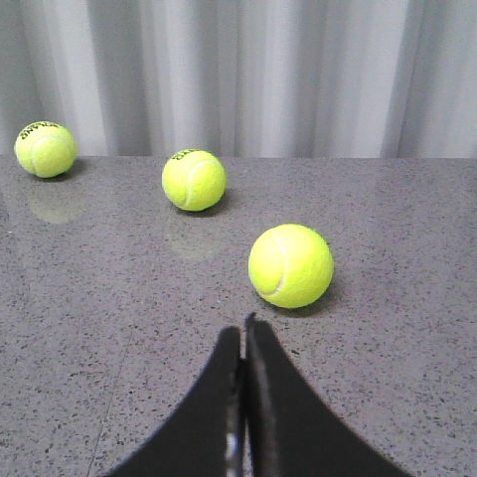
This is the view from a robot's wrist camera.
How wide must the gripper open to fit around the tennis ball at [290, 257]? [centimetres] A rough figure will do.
It's about 7 centimetres across.
